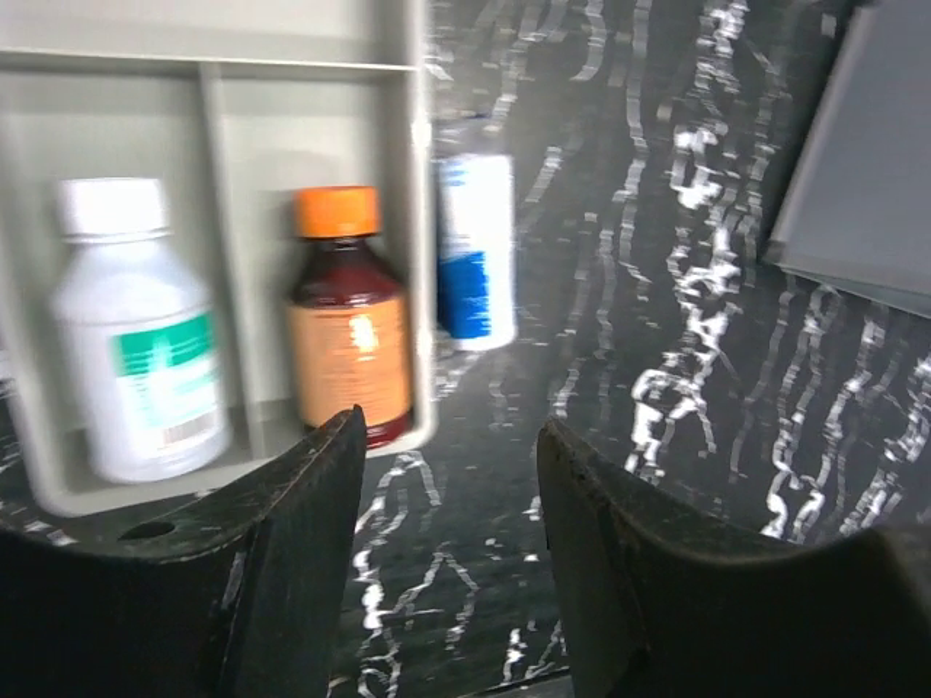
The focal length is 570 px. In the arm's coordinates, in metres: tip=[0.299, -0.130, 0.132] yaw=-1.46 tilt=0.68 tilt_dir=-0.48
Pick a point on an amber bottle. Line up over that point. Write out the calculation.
Amber bottle: at (346, 338)
Where the gripper would land: (371, 347)
Gap right in the picture: about -0.009 m
Gap up in the picture: about 0.005 m
Picture right, in the arm's axes = (cos(yaw), sin(yaw)) = (cos(-1.46), sin(-1.46)) = (0.111, -0.994)
Picture up, in the arm's axes = (-sin(yaw), cos(yaw)) = (0.994, 0.111)
Move = gap right * picture right + gap up * picture up = -0.009 * (0.111, -0.994) + 0.005 * (0.994, 0.111) = (0.004, 0.010) m
New position = tip + move = (0.299, -0.130) + (0.004, 0.010) = (0.303, -0.120) m
Length of the move = sqrt(0.004^2 + 0.010^2) = 0.011 m
Lined up before moving (within 0.02 m)? 0.011 < 0.02, so yes
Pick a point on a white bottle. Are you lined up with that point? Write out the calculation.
White bottle: at (138, 333)
Where the gripper would land: (371, 347)
Gap right in the picture: about -0.076 m
Gap up in the picture: about 0.014 m
Picture right, in the arm's axes = (cos(yaw), sin(yaw)) = (cos(-1.46), sin(-1.46)) = (0.111, -0.994)
Picture up, in the arm's axes = (-sin(yaw), cos(yaw)) = (0.994, 0.111)
Move = gap right * picture right + gap up * picture up = -0.076 * (0.111, -0.994) + 0.014 * (0.994, 0.111) = (0.005, 0.077) m
New position = tip + move = (0.299, -0.130) + (0.005, 0.077) = (0.304, -0.053) m
Length of the move = sqrt(0.005^2 + 0.077^2) = 0.077 m
Lined up (within 0.02 m)? 0.077 >= 0.02, so no
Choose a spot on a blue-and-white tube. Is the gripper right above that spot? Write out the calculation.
Blue-and-white tube: at (476, 250)
Where the gripper would land: (371, 347)
Gap right in the picture: about 0.049 m
Gap up in the picture: about 0.031 m
Picture right, in the arm's axes = (cos(yaw), sin(yaw)) = (cos(-1.46), sin(-1.46)) = (0.111, -0.994)
Picture up, in the arm's axes = (-sin(yaw), cos(yaw)) = (0.994, 0.111)
Move = gap right * picture right + gap up * picture up = 0.049 * (0.111, -0.994) + 0.031 * (0.994, 0.111) = (0.036, -0.045) m
New position = tip + move = (0.299, -0.130) + (0.036, -0.045) = (0.335, -0.175) m
Length of the move = sqrt(0.036^2 + (-0.045)^2) = 0.058 m
Lined up (within 0.02 m)? 0.058 >= 0.02, so no
